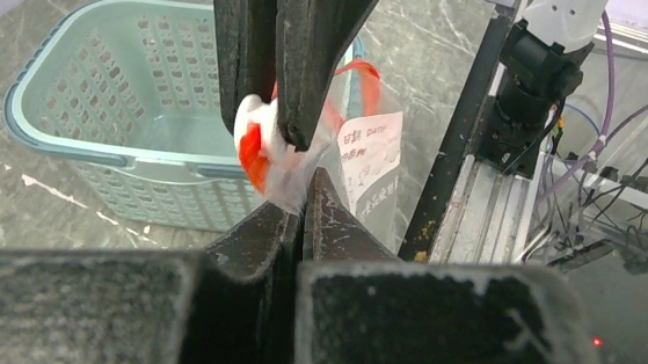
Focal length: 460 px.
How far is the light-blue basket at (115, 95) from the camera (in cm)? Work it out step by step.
Actual size: about 22.9 cm
Edges: (93, 2), (148, 222)
Apparent size = sqrt((148 - 93)^2 + (222 - 2)^2) = 227 px
Distance = focal length * actual size / apparent size = 460 * 22.9 / 227 = 46.4 cm
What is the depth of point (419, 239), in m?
0.50
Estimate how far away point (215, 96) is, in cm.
55.9
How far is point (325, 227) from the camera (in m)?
0.10
